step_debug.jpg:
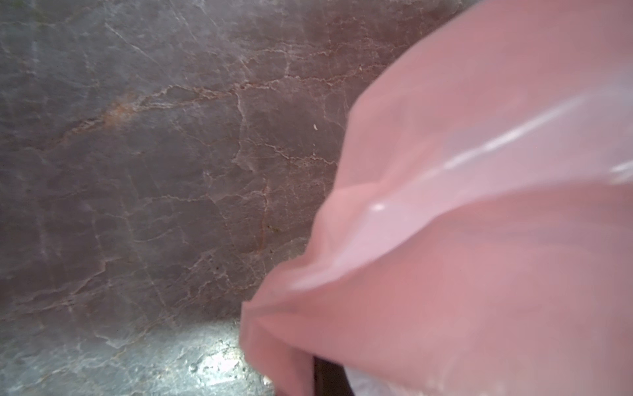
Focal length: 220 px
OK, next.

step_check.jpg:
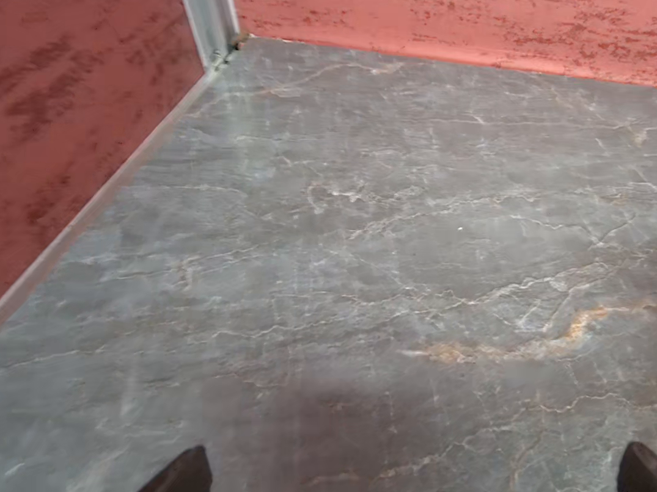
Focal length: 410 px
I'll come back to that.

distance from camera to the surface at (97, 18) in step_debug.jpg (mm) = 118
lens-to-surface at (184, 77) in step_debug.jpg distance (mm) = 128
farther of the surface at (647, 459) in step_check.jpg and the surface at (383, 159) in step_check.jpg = surface at (383, 159) in step_check.jpg
